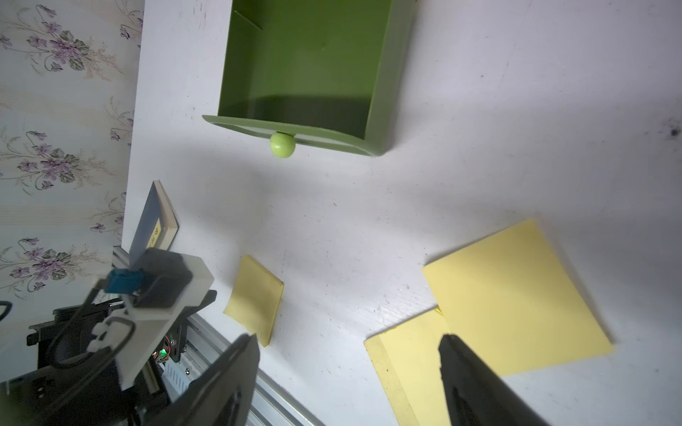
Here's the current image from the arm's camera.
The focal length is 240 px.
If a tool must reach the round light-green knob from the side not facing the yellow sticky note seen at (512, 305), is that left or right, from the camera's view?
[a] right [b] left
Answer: [b]
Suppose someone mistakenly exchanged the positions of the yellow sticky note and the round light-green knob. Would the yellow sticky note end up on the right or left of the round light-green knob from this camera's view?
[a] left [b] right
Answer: [a]
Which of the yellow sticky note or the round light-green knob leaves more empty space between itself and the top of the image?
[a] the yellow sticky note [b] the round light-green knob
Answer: [a]
